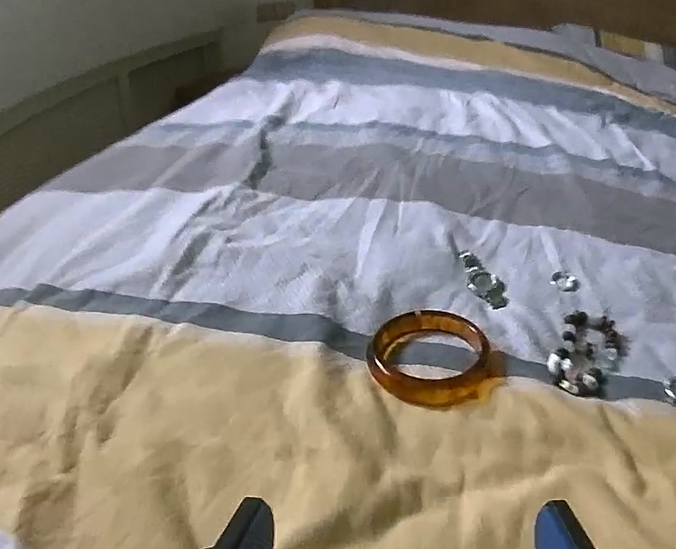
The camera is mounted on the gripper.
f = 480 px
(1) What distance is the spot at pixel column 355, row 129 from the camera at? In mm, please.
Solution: 655 mm.
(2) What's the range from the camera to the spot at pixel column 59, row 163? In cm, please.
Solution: 123.3 cm.
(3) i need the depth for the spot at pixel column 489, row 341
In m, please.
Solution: 0.292 m.
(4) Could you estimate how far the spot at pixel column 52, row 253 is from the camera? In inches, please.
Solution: 16.5 in.
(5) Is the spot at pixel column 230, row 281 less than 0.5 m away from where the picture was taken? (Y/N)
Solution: Y.
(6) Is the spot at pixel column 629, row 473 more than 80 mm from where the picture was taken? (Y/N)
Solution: Y.
